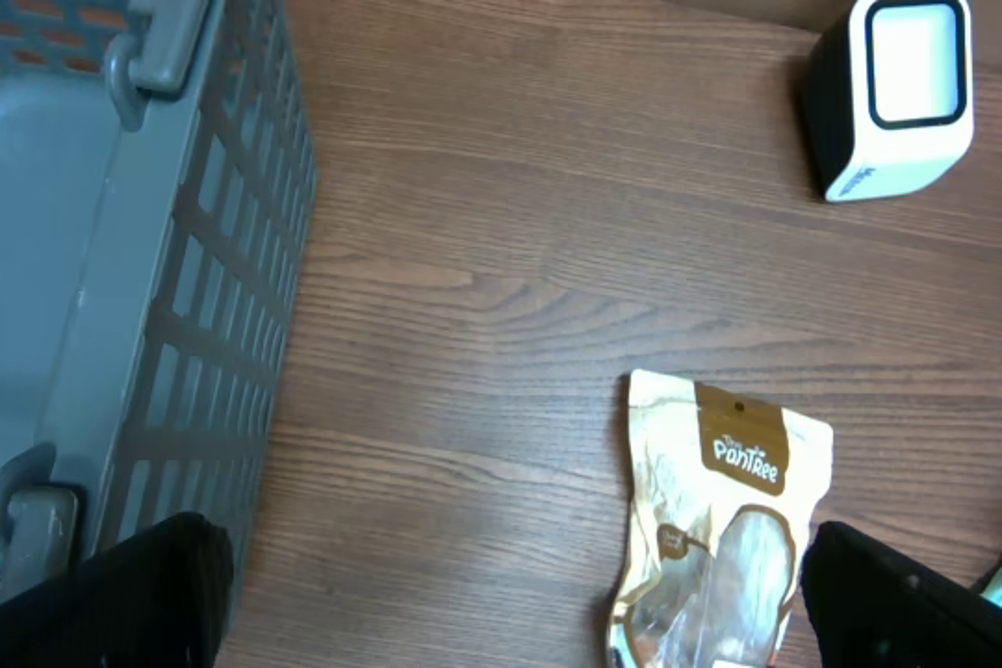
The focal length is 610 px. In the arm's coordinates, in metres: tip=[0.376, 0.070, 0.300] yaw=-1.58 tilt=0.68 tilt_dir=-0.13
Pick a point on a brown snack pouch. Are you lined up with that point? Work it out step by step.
Brown snack pouch: pixel (733, 455)
Where the gripper would land if it went straight down: (461, 490)
Gap right in the picture: about 0.167 m
Gap up in the picture: about 0.023 m
Picture right, in the arm's axes = (cos(yaw), sin(yaw)) = (cos(-1.58), sin(-1.58)) = (-0.009, -1.000)
Picture up, in the arm's axes = (-sin(yaw), cos(yaw)) = (1.000, -0.009)
Move = gap right * picture right + gap up * picture up = 0.167 * (-0.009, -1.000) + 0.023 * (1.000, -0.009) = (0.021, -0.167) m
Goal = tip + move = (0.376, 0.070) + (0.021, -0.167) = (0.397, -0.097) m
Distance to move = sqrt(0.021^2 + (-0.167)^2) = 0.168 m
Lined up (within 0.02 m)? 0.168 >= 0.02, so no
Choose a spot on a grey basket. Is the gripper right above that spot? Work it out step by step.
Grey basket: pixel (102, 290)
Where the gripper would land if it went straight down: (461, 490)
Gap right in the picture: about -0.098 m
Gap up in the picture: about 0.055 m
Picture right, in the arm's axes = (cos(yaw), sin(yaw)) = (cos(-1.58), sin(-1.58)) = (-0.009, -1.000)
Picture up, in the arm's axes = (-sin(yaw), cos(yaw)) = (1.000, -0.009)
Move = gap right * picture right + gap up * picture up = -0.098 * (-0.009, -1.000) + 0.055 * (1.000, -0.009) = (0.056, 0.098) m
Goal = tip + move = (0.376, 0.070) + (0.056, 0.098) = (0.432, 0.168) m
Distance to move = sqrt(0.056^2 + 0.098^2) = 0.113 m
Lined up (within 0.02 m)? 0.113 >= 0.02, so no
